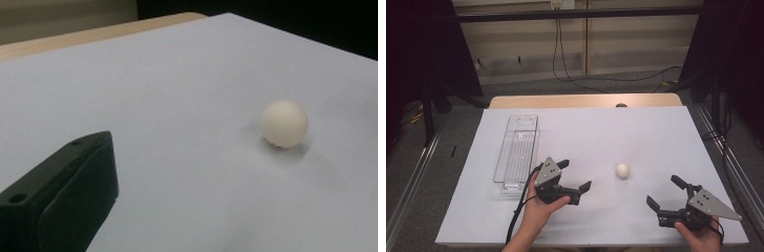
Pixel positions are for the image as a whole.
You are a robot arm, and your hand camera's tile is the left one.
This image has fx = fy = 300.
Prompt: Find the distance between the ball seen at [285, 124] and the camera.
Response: 23.1 centimetres.

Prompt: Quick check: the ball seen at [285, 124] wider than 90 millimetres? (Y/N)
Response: N

